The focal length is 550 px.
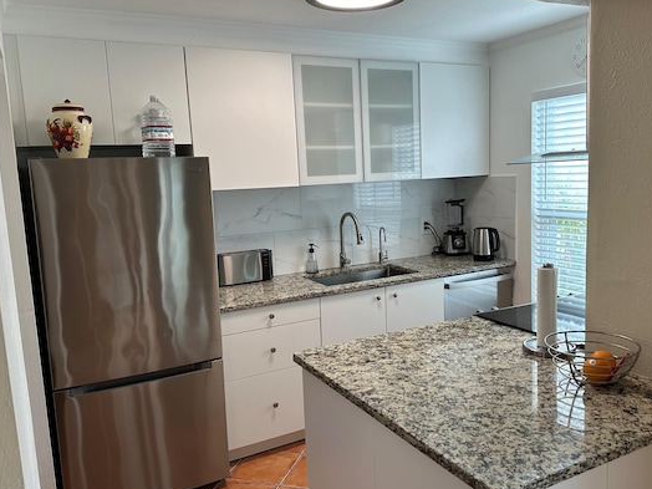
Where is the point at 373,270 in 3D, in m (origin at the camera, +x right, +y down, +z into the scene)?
(0.32, 0.17, 3.64)

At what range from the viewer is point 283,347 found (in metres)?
2.96

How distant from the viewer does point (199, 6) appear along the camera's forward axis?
2.58 meters

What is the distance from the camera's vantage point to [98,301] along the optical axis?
2.39m

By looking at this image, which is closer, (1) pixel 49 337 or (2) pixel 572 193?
(1) pixel 49 337

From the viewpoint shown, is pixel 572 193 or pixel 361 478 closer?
pixel 361 478

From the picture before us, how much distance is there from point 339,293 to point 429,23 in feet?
5.11

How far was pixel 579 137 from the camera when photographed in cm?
308

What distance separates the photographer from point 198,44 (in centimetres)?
282

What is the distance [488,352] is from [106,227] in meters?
1.62

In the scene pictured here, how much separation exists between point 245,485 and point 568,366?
1805 millimetres

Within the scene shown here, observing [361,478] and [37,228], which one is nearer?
[361,478]

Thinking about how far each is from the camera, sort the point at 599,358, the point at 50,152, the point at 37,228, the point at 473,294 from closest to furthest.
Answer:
the point at 599,358 → the point at 37,228 → the point at 50,152 → the point at 473,294

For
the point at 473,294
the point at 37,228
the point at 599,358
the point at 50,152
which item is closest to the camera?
the point at 599,358

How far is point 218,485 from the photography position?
9.12 ft

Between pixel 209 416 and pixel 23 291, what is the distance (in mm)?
1010

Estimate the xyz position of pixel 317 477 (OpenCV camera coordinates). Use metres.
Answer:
(-0.03, 0.77, 1.82)

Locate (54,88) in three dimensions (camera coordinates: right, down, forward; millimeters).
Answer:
(-1220, -699, 2546)

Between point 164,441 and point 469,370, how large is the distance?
1610 mm

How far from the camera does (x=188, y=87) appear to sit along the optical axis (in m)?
2.81

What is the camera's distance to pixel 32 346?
89.7 inches

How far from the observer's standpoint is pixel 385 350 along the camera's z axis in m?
1.86

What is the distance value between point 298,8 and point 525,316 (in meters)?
1.76
